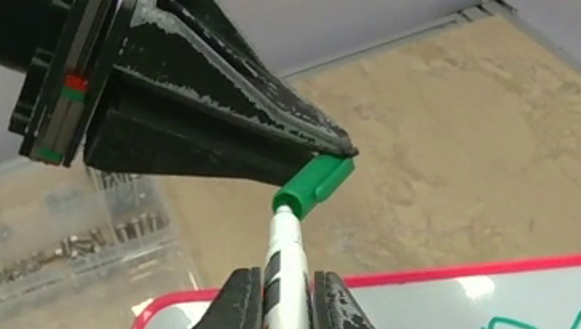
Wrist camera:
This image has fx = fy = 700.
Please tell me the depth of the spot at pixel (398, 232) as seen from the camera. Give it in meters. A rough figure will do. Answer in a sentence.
The camera is separated from the spot at pixel (398, 232) by 0.59 meters.

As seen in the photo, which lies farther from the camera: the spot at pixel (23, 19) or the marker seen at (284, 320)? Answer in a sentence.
When the spot at pixel (23, 19) and the marker seen at (284, 320) are compared by camera distance, the farther is the spot at pixel (23, 19).

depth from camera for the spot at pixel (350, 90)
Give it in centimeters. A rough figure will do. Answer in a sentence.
The distance from the camera to the spot at pixel (350, 90) is 74 centimeters.

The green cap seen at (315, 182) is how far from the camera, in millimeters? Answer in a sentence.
The green cap seen at (315, 182) lies at roughly 214 millimeters from the camera.

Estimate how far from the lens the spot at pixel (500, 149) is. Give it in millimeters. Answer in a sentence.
The depth of the spot at pixel (500, 149) is 662 millimeters.

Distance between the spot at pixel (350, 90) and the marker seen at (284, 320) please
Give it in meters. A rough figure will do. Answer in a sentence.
distance from the spot at pixel (350, 90) to the marker seen at (284, 320) is roughly 0.63 meters

